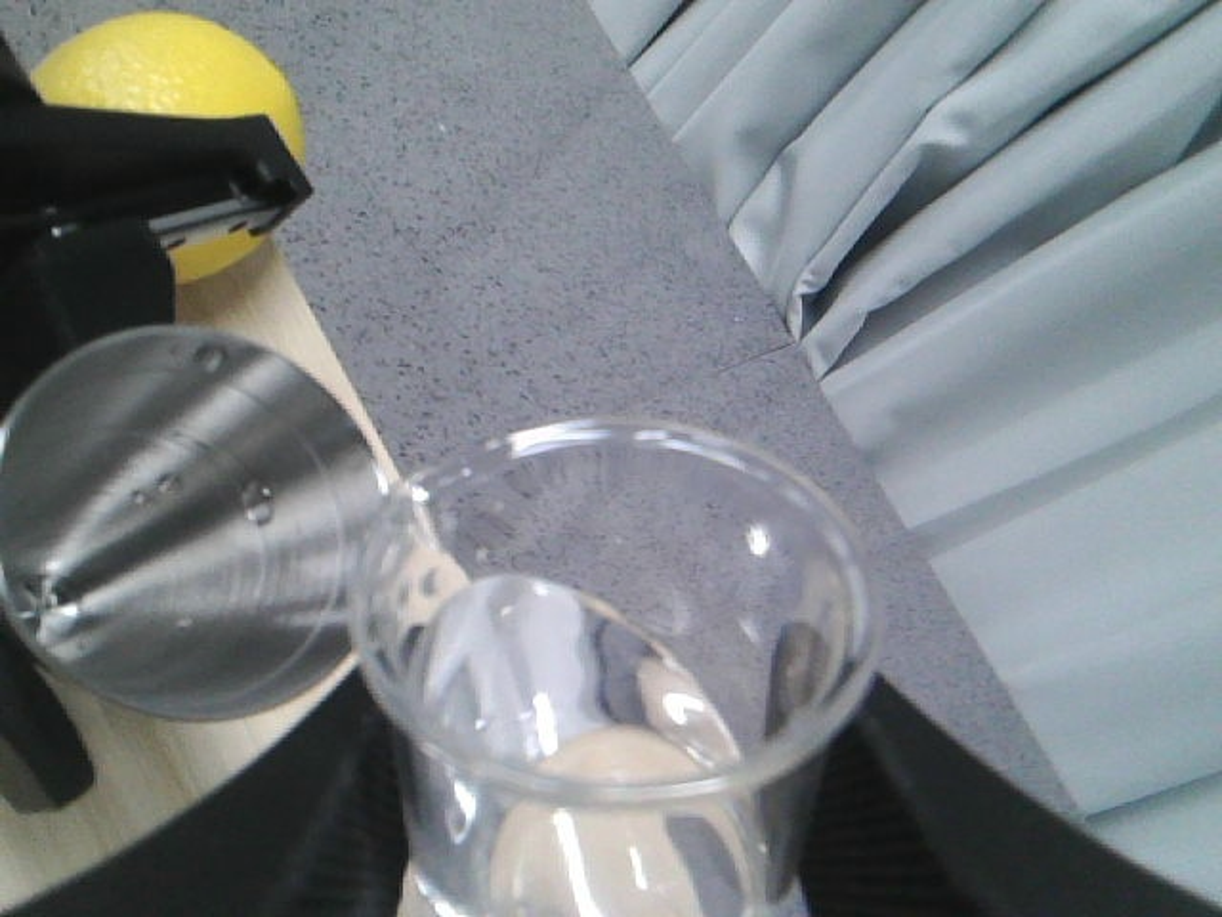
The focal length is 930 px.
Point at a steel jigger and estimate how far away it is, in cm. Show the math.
Position in the image: (184, 516)
Endpoints: (140, 708), (223, 333)
Size in the image = √((223 - 140)² + (708 - 333)²) = 384 px
Physical size ≈ 4.5 cm
Depth = focal length × physical size / size in the image = 930 × 4.5 / 384 = 10.9 cm
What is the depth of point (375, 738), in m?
0.089
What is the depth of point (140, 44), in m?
0.228
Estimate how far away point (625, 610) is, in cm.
11.4
